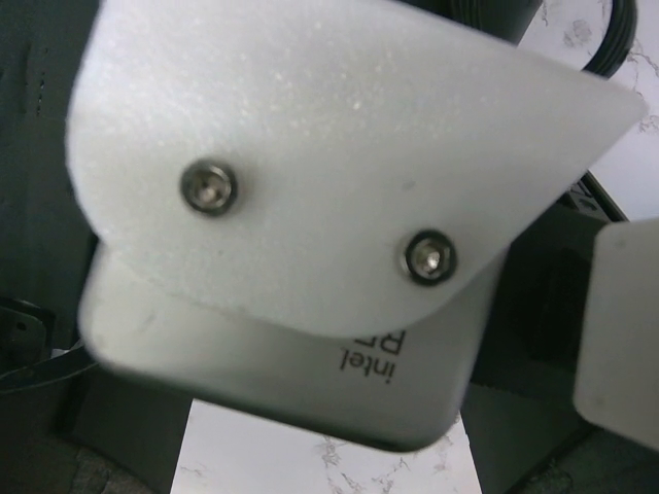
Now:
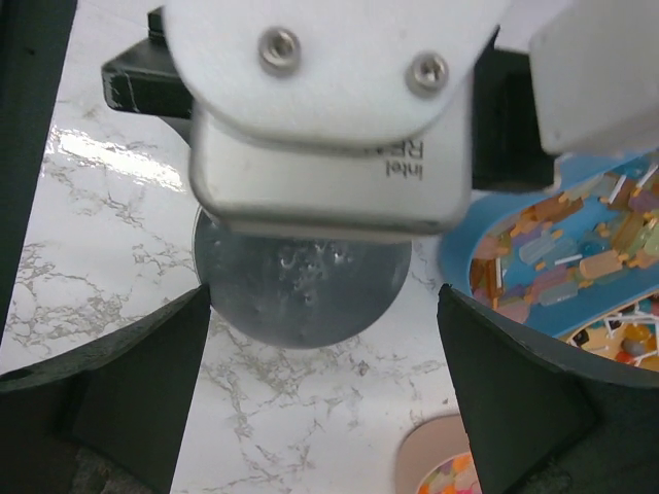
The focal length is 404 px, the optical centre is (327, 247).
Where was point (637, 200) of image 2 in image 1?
out of view
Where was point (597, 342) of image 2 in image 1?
out of view
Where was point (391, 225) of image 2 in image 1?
moved
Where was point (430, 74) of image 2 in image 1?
moved
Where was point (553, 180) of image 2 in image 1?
moved
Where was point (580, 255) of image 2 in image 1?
out of view
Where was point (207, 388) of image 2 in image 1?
hidden
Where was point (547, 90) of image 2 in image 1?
moved
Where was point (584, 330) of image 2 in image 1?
out of view
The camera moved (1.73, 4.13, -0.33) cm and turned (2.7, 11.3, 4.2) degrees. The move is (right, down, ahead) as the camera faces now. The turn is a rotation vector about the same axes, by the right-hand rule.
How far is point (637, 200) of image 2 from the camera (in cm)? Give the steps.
Same point in image 1: out of view, so can't triangulate
Depth ≈ 28.6 cm
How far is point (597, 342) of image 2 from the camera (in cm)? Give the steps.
Same point in image 1: out of view, so can't triangulate
Depth ≈ 31.9 cm
